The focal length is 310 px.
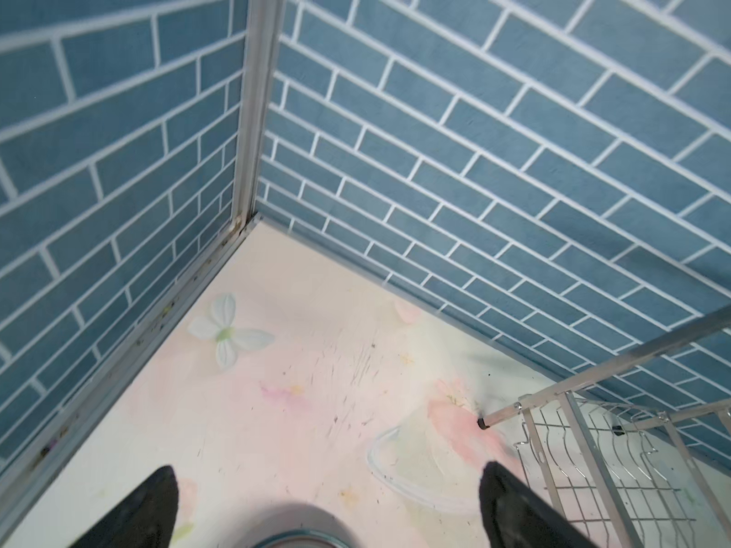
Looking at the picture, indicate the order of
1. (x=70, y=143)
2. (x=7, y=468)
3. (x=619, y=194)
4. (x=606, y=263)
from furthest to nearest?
1. (x=606, y=263)
2. (x=619, y=194)
3. (x=7, y=468)
4. (x=70, y=143)

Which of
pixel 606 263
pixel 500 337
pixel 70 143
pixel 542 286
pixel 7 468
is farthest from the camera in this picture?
pixel 500 337

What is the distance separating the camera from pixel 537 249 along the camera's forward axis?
1.624ft

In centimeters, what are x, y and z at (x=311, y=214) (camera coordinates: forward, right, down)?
(56.0, -10.2, -9.9)

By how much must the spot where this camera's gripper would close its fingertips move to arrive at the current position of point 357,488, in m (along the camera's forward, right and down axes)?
(0.273, 0.001, 0.191)

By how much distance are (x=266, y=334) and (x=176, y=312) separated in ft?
0.426

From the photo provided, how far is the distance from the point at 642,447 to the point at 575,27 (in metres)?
0.692

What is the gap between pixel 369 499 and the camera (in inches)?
14.31

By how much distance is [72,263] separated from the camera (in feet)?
0.858

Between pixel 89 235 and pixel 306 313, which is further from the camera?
pixel 306 313

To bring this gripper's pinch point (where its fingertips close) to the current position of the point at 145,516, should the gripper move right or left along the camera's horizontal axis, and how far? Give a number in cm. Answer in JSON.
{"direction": "left", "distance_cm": 3.9}

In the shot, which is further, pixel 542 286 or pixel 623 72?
pixel 542 286

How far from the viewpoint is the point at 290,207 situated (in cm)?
55.8

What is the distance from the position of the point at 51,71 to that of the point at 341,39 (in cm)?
29.8

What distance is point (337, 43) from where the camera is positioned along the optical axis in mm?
389

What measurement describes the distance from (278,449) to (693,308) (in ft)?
2.040

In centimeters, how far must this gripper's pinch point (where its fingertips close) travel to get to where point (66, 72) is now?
29.4

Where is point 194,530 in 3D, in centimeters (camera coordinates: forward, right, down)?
(27.3, -17.0, 23.9)

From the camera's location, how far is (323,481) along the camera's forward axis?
352 millimetres

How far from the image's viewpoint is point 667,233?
438mm

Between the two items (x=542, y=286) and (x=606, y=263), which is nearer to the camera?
(x=606, y=263)

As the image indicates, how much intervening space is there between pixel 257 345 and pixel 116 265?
0.632ft

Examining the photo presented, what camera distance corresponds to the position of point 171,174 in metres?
0.358

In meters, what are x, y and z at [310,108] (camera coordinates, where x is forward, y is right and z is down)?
(0.442, -0.081, -0.218)

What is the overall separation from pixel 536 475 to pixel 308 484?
360 mm

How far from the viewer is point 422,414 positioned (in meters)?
0.465

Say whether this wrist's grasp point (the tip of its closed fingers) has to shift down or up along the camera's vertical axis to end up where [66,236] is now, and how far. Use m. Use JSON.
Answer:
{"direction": "up", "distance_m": 0.088}
